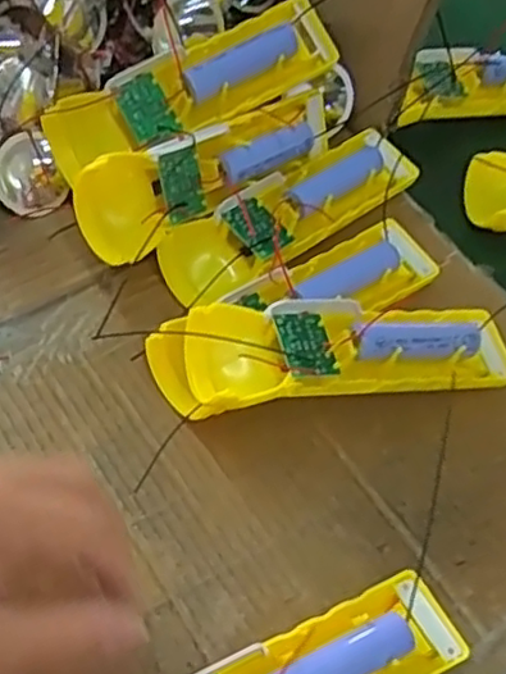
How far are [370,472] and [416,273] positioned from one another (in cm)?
10.9

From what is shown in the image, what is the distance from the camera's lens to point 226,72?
409 mm

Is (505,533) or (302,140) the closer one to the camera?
(505,533)

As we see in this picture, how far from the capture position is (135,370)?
1.262 feet

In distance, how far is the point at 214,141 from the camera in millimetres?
397

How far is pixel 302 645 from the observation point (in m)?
0.294

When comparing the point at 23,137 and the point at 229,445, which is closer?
the point at 229,445

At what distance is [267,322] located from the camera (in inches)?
14.00

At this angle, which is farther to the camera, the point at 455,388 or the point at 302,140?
the point at 302,140

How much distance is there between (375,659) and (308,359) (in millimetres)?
129

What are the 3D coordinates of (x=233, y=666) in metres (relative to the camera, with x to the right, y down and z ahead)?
(-0.007, 0.132, 0.293)

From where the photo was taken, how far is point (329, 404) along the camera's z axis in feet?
1.240

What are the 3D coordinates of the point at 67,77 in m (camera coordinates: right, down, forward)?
(-0.092, -0.126, 0.389)

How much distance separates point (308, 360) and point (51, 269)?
15.0 cm

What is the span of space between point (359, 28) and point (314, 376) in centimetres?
20.3

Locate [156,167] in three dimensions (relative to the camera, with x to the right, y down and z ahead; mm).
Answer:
(-48, -81, 383)

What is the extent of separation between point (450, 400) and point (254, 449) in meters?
0.097

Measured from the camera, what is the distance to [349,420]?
0.376 meters

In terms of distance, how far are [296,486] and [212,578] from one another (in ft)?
0.196

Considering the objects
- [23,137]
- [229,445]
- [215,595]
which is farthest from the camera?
[23,137]

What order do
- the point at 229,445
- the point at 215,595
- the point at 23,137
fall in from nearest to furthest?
the point at 215,595 < the point at 229,445 < the point at 23,137

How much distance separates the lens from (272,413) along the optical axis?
1.227 ft

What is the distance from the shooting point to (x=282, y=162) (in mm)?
420
